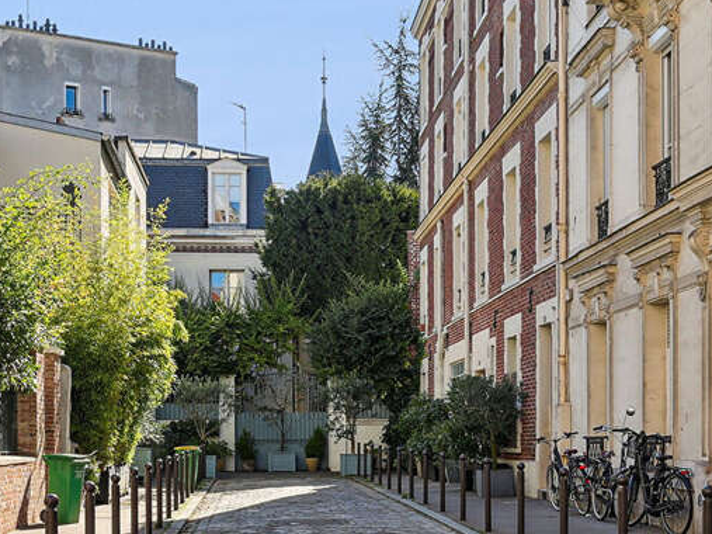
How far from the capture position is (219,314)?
4314 cm

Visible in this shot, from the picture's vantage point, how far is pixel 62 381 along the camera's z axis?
70.9 ft

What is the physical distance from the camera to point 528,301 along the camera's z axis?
2640cm

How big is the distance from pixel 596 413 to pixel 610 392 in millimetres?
1342

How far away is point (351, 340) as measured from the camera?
129 feet

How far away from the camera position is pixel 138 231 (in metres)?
27.3

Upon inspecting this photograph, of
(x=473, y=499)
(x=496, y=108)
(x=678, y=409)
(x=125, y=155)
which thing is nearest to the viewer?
(x=678, y=409)

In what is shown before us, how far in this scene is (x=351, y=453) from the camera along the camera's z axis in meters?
40.2

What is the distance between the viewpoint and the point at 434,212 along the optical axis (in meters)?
38.4

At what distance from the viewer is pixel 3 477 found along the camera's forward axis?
17.3m

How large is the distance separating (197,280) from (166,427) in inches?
384

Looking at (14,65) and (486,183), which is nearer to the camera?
(486,183)

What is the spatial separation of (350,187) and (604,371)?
26.1 metres

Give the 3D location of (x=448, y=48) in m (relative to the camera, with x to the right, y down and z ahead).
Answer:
(2.32, -5.46, 37.62)

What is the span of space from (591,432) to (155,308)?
26.3ft

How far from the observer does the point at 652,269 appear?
1860 cm

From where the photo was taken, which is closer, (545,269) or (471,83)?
(545,269)

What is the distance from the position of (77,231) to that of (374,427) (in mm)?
14374

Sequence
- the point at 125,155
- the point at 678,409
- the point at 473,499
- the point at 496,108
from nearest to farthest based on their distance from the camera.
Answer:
the point at 678,409
the point at 473,499
the point at 496,108
the point at 125,155

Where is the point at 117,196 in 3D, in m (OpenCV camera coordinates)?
(-5.23, -1.56, 33.22)

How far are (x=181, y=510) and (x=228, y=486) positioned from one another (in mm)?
9620

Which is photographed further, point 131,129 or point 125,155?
point 131,129

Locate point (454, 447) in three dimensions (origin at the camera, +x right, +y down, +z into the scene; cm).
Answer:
(174, 320, 2682)
